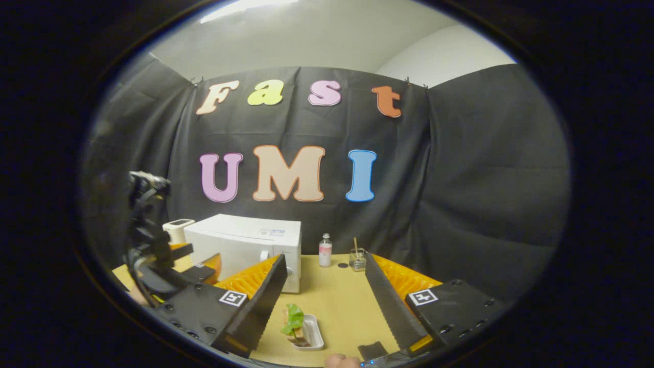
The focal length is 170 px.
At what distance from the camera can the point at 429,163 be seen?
2.767 feet

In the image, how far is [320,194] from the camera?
0.809 metres

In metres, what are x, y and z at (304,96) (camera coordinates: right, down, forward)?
(-0.136, -0.609, 0.811)

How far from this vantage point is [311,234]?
80.4 centimetres

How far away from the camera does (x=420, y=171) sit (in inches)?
34.12

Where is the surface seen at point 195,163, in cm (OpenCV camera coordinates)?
(-77.3, -16.1, 71.1)

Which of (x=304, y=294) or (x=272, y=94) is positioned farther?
(x=272, y=94)

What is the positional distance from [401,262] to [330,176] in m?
0.793

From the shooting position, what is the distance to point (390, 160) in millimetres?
874

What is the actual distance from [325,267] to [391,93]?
1.231 m

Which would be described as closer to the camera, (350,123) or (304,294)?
(304,294)

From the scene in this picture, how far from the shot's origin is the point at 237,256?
415 millimetres

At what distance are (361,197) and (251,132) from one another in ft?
2.365

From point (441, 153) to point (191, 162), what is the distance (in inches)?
57.50

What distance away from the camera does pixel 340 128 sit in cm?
83.6

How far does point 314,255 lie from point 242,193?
0.531 m

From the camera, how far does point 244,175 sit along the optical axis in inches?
29.96

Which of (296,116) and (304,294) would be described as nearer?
(304,294)

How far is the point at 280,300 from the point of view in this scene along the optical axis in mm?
414

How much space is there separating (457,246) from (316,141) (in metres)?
0.958

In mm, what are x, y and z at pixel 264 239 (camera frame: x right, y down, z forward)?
(-195, 179, 453)
